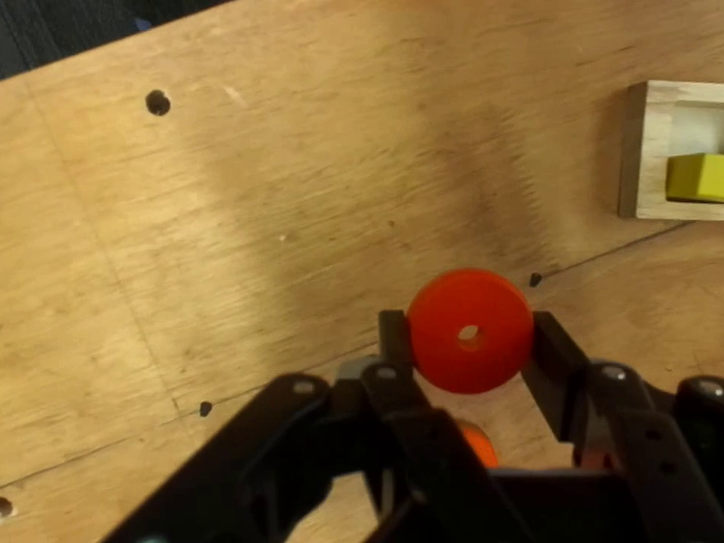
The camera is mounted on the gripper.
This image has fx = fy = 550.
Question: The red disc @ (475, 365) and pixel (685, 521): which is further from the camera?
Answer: The red disc @ (475, 365) is farther.

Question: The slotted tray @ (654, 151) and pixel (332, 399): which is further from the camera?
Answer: The slotted tray @ (654, 151) is farther.

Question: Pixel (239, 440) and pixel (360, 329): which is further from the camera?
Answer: Pixel (360, 329) is farther.

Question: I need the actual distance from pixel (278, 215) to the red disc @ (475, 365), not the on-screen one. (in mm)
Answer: It's about 102 mm.

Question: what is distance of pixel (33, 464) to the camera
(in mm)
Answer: 222 mm from the camera.

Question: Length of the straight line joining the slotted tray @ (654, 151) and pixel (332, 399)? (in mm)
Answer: Just about 170 mm.

